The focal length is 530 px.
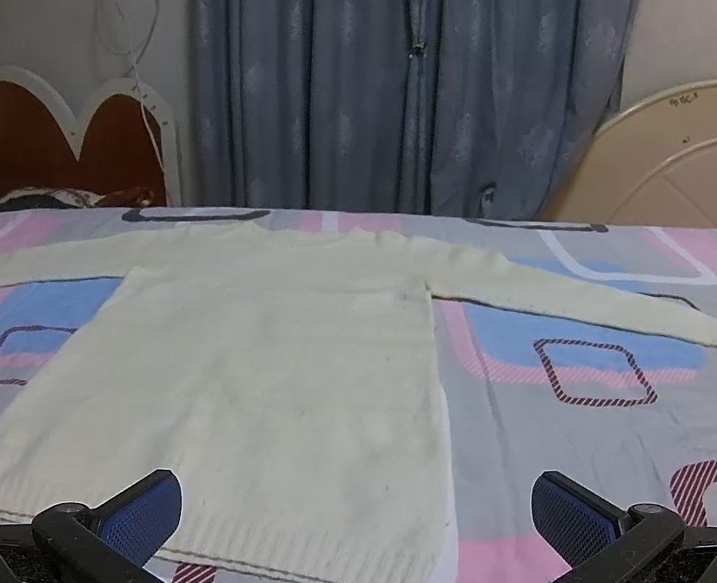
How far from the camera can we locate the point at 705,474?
37.0cm

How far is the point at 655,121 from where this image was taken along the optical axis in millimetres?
1517

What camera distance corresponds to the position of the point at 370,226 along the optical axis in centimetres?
85.5

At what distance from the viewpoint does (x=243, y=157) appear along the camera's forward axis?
1614 mm

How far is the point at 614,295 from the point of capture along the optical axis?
0.663 metres

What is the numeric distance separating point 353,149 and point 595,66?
0.794 metres

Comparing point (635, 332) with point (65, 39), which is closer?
point (635, 332)

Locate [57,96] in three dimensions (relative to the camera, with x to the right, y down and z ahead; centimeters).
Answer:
(-106.4, -72.3, 160.3)

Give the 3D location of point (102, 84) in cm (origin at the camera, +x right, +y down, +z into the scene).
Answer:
(-87.8, -73.9, 160.8)

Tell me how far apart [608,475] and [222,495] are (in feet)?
1.000

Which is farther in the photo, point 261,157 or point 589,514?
point 261,157

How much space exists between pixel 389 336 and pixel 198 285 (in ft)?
0.852

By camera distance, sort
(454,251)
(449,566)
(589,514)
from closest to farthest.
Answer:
(589,514) < (449,566) < (454,251)

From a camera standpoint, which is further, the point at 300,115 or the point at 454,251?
the point at 300,115

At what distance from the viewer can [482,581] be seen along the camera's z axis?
11.78 inches

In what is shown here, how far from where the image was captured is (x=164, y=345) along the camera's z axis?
21.02 inches

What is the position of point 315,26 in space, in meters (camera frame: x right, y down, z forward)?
(-0.124, -0.791, 1.445)

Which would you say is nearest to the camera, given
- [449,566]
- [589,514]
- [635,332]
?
[589,514]

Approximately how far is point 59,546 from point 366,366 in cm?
44.9

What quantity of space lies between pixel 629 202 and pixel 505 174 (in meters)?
0.477

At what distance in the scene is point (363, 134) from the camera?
161.9cm

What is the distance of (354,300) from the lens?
636mm

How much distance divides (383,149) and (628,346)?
1229 mm
